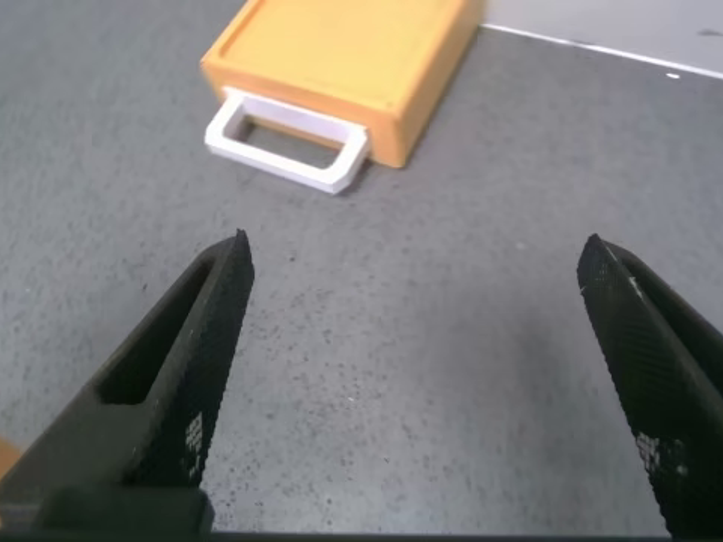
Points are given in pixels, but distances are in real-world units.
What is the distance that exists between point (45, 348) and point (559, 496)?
43.1cm

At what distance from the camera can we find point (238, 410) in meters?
0.382

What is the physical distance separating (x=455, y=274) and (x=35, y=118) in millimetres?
503

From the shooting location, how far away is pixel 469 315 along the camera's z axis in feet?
1.262

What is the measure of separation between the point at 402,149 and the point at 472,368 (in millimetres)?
195

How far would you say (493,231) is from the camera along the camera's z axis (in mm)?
414

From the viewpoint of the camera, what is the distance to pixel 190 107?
20.89 inches

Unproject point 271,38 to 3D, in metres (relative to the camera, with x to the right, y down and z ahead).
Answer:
(-0.081, -0.210, 0.446)

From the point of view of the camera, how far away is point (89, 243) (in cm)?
47.4

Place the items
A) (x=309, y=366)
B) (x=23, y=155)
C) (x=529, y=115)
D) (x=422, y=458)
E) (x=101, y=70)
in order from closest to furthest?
(x=422, y=458) < (x=309, y=366) < (x=529, y=115) < (x=23, y=155) < (x=101, y=70)

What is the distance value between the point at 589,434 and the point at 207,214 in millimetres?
372

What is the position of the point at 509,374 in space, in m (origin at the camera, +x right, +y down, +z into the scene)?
(0.111, 0.077, 0.360)

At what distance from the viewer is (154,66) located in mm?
566

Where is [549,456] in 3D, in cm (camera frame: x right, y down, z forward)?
(13.0, 12.9, 33.2)

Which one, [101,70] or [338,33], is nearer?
[338,33]

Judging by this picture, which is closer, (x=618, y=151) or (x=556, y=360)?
(x=556, y=360)

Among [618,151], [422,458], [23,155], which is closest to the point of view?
[422,458]

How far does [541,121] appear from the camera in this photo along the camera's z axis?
45.5cm

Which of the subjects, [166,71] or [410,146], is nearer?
[410,146]

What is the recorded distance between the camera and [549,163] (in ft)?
1.424

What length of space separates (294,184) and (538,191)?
0.729 feet

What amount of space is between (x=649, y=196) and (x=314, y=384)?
1.052 ft

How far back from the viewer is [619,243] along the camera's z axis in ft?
1.283
